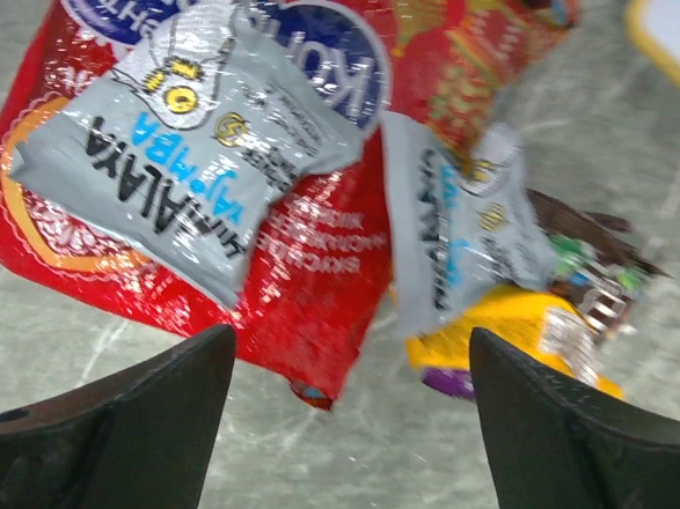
fingertip-to-yellow packet seen at column 510, row 330 lateral offset - right by 64 millimetres
